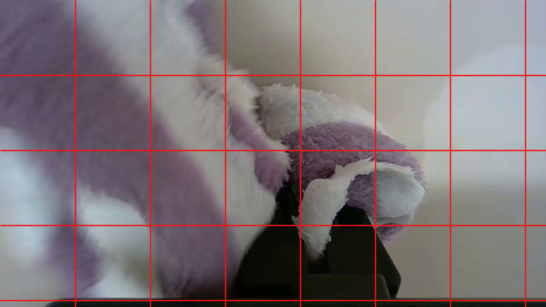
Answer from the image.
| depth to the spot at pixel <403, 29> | 12.7cm |
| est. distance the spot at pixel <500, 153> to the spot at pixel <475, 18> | 8.0cm |
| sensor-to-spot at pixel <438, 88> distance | 14.3cm |
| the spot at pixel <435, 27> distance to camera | 12.9cm |
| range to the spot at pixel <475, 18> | 12.9cm |
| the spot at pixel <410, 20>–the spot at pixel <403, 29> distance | 0.5cm |
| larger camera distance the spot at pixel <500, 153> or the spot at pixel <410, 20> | The spot at pixel <500, 153> |
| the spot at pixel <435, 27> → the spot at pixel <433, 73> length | 2.1cm |
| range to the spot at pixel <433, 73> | 13.9cm |
